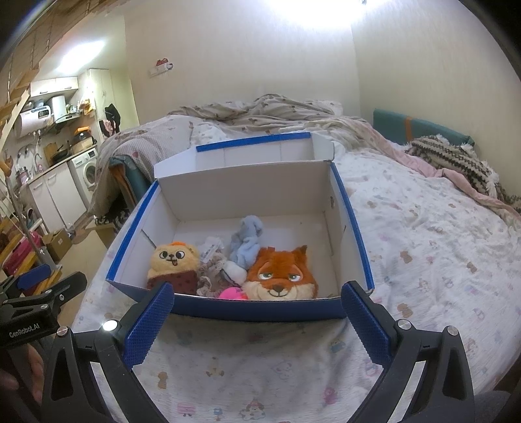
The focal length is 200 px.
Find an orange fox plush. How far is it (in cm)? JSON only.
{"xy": [280, 276], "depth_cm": 26.8}
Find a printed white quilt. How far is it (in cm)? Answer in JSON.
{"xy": [423, 261], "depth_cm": 28.3}
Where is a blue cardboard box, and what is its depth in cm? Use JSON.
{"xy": [247, 192], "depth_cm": 37.5}
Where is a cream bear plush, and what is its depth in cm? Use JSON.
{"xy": [174, 262], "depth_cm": 29.4}
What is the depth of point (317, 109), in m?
1.252
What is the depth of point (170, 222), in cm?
40.7
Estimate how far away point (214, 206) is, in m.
0.406
